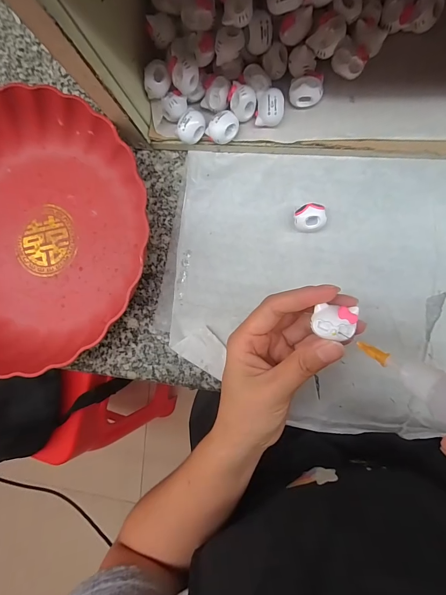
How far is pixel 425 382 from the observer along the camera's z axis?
0.444ft

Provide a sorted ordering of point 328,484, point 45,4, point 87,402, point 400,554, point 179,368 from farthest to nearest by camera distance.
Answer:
1. point 87,402
2. point 179,368
3. point 328,484
4. point 400,554
5. point 45,4

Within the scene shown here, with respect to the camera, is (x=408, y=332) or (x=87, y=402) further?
(x=87, y=402)

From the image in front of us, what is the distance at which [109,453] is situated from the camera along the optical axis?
113.1 cm

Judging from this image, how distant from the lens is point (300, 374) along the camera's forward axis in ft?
0.615

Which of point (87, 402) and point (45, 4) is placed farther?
point (87, 402)

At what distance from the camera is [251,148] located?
272 mm

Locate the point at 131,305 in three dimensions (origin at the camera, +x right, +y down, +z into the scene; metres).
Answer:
(-0.086, 0.007, 0.297)

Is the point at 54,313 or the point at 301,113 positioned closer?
the point at 301,113

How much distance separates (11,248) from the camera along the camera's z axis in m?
0.321

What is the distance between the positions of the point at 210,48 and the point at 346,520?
34.5 centimetres

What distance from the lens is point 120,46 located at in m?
0.213

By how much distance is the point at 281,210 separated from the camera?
0.272 m

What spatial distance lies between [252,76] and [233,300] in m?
0.180

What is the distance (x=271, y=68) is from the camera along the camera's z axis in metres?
0.248

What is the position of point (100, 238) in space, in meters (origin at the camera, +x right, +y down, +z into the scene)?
(-0.118, -0.057, 0.303)

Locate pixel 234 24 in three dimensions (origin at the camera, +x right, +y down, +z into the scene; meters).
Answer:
(0.008, -0.193, 0.221)

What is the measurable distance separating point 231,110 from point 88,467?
1.240 metres

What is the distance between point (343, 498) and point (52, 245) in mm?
331

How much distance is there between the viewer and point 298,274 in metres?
0.270

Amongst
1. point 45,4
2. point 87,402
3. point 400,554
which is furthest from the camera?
point 87,402

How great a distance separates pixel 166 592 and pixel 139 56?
403mm

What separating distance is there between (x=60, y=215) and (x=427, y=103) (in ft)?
1.090
